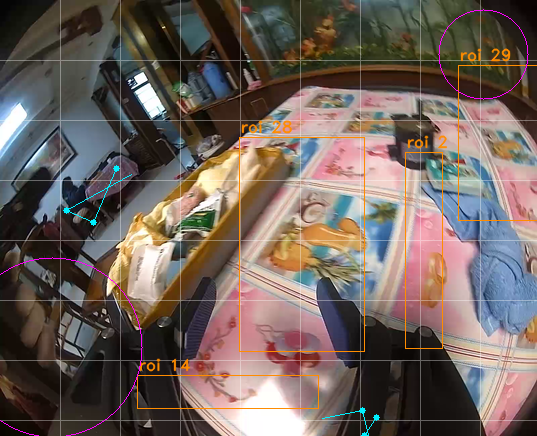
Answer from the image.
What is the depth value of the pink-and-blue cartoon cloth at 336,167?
27.1 centimeters

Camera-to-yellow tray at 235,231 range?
23.1 centimeters

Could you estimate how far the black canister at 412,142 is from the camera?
18.5 centimeters

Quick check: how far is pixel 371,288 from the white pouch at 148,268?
22.7 centimeters

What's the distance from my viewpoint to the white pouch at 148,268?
20.5 centimeters

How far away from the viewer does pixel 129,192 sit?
310.5 centimeters

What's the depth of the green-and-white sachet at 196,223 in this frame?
21.9 centimeters

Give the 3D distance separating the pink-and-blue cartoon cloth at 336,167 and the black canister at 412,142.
11.6 centimeters

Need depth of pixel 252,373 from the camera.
14.0 centimeters

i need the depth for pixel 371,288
15.2 centimeters

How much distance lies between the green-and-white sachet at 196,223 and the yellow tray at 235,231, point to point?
4.4 centimeters

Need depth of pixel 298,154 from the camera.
33.2 centimeters

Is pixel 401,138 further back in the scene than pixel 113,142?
no

